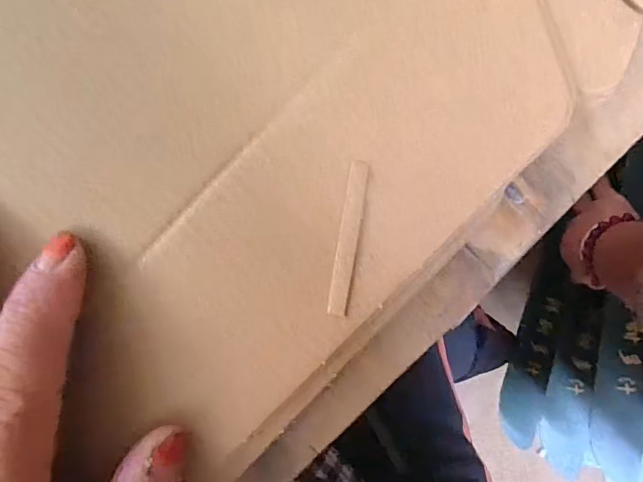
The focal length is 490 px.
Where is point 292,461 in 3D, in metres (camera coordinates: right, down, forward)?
(-0.010, 0.076, 0.170)

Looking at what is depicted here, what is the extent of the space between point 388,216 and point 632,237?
38.3 centimetres

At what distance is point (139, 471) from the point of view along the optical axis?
0.144m

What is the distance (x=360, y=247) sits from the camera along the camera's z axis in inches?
5.89

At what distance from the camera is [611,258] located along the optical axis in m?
0.443

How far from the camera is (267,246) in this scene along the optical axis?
0.499ft

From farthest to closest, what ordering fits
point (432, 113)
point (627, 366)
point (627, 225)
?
point (627, 366) > point (627, 225) > point (432, 113)

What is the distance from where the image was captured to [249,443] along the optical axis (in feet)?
0.526

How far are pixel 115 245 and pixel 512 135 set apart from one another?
4.90 inches

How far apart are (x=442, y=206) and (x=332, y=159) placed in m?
0.037

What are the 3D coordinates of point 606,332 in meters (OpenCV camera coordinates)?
(0.309, 0.099, 0.516)

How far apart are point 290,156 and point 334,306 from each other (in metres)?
0.048

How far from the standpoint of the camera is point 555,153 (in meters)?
0.153

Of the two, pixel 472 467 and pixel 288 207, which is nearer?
pixel 288 207

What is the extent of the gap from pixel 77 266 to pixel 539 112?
0.144 meters

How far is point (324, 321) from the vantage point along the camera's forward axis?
0.502 ft

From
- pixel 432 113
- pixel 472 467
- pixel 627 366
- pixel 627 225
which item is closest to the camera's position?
pixel 432 113

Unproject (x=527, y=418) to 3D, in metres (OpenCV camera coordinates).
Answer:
(0.270, 0.234, 0.631)

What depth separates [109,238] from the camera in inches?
6.06

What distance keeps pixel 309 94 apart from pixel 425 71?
35mm

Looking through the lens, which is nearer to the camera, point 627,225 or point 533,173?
point 533,173

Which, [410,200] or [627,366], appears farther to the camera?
[627,366]

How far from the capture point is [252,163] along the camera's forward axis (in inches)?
5.88
